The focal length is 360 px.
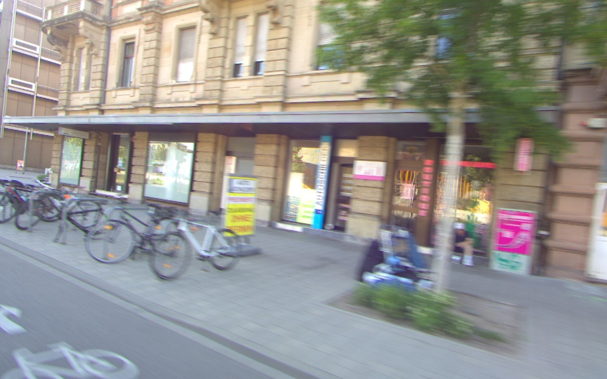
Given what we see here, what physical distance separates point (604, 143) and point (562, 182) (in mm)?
1121

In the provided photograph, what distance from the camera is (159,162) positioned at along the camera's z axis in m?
16.2

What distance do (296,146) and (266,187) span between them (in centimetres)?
272

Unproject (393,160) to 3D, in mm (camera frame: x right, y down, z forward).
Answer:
(2636, -810, 10545)

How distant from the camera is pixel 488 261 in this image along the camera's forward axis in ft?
29.0

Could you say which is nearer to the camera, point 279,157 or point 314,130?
point 314,130

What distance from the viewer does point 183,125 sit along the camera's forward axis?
43.1 ft

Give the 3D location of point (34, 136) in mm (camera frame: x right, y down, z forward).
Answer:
(-30320, -5647, 43033)

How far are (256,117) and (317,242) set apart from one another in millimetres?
3944

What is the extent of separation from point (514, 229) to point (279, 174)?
7.45 m

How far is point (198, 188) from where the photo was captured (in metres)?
14.5

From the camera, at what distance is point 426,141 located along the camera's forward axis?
9.95 m

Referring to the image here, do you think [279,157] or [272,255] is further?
[279,157]

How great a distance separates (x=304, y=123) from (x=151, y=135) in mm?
9004

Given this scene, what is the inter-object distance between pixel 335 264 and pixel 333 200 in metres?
5.07

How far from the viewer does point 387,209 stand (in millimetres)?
10528

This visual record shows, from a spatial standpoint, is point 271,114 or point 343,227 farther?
point 343,227

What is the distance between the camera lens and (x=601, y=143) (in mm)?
7781

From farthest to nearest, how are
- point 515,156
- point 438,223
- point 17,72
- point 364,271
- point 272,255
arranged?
point 17,72, point 438,223, point 515,156, point 272,255, point 364,271

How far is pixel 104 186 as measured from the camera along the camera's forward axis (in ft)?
62.7

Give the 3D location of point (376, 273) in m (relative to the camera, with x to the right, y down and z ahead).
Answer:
(1.22, 1.36, 6.00)

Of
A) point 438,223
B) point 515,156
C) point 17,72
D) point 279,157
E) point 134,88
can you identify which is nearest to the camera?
point 515,156

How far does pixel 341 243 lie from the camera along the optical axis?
1033 cm
